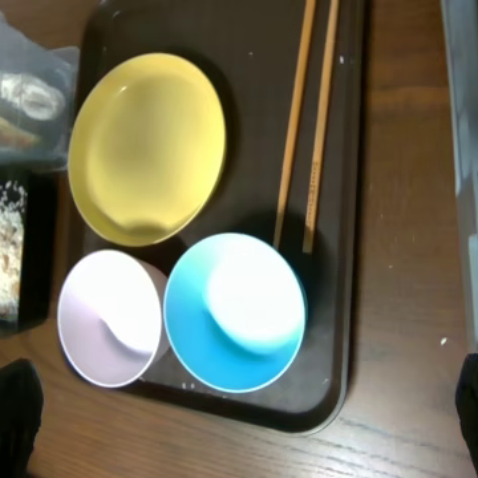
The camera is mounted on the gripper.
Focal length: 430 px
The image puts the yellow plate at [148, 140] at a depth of 425 millimeters.
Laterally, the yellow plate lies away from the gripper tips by 94 millimeters to the left.
